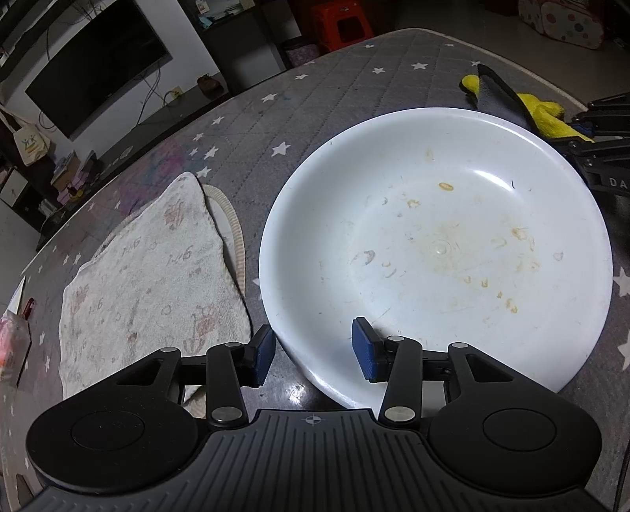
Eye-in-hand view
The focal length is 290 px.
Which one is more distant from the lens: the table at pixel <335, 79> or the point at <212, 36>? point at <212, 36>
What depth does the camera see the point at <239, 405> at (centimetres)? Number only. 6.6
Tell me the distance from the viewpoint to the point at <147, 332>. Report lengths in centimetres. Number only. 23.8
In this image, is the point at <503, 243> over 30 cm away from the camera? No
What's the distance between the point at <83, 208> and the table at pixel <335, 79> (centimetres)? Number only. 54.5
